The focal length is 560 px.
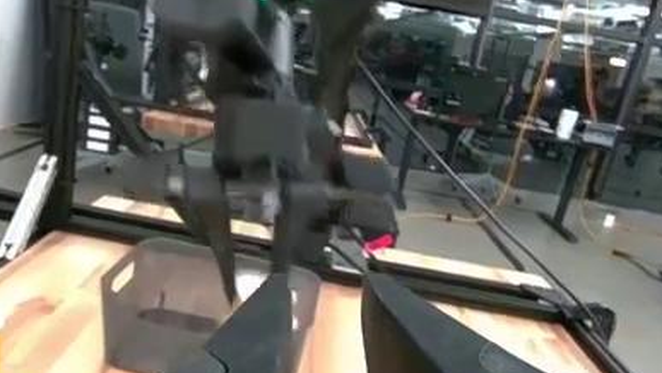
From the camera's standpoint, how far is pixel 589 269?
3756 mm

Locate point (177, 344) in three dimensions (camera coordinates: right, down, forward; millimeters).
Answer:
(-133, 137, 468)

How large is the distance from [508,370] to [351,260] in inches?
27.87

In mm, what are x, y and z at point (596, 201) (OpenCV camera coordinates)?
(2261, 131, 4976)

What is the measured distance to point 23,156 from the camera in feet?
12.209

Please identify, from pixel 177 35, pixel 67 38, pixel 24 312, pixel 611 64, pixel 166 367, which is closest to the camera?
pixel 177 35

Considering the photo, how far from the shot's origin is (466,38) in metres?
4.471

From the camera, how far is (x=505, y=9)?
4.512 meters

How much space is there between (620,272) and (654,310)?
0.567 meters

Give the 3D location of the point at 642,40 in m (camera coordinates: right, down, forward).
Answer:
(2.467, -1.159, 4.689)

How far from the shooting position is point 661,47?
470.7 centimetres

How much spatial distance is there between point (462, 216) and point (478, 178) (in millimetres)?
663

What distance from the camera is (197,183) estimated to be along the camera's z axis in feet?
1.146

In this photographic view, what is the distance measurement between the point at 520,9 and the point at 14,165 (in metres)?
3.889

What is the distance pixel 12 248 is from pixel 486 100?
3915 millimetres

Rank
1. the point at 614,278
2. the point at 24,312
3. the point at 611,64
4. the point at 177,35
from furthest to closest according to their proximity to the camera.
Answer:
the point at 611,64, the point at 614,278, the point at 24,312, the point at 177,35

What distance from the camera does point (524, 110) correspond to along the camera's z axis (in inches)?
176.93

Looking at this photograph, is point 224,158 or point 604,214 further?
point 604,214

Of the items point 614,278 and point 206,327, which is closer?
point 206,327

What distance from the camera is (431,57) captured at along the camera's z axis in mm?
4481

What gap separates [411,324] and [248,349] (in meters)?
0.025

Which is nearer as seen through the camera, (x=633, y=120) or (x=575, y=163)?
(x=575, y=163)

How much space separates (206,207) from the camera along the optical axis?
348 millimetres
